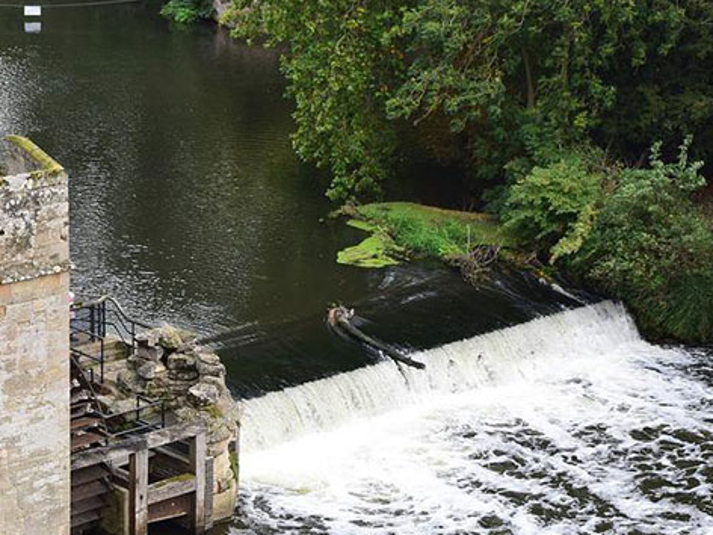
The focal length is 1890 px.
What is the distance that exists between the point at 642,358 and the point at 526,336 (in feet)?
9.68

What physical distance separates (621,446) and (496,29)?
14.2 metres

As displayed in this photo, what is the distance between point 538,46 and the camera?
50555 millimetres

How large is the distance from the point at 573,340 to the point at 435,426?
20.3ft

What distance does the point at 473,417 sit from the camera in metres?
39.9

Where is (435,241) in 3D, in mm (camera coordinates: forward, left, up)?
(48898, -2056, 682)

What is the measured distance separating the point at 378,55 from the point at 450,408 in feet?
46.8

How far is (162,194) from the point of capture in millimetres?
51880

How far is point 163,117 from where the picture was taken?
6035cm

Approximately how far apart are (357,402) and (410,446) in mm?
1814

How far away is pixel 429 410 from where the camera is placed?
4028 centimetres

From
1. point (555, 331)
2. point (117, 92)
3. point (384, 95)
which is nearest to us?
point (555, 331)

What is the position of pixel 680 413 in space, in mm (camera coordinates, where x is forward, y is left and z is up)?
(40561, -7010, -3149)

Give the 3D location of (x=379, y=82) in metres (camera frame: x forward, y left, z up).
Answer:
(52.30, -0.65, 5.09)

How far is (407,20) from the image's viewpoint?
48.3 meters

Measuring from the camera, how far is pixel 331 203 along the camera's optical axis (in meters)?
52.3

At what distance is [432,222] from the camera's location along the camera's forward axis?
165ft

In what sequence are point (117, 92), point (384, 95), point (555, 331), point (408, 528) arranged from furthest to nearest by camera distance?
1. point (117, 92)
2. point (384, 95)
3. point (555, 331)
4. point (408, 528)

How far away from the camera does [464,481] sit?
3668cm

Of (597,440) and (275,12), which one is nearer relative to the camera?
(597,440)

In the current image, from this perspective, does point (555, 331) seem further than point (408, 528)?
Yes

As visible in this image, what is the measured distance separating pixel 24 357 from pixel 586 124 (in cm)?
2463
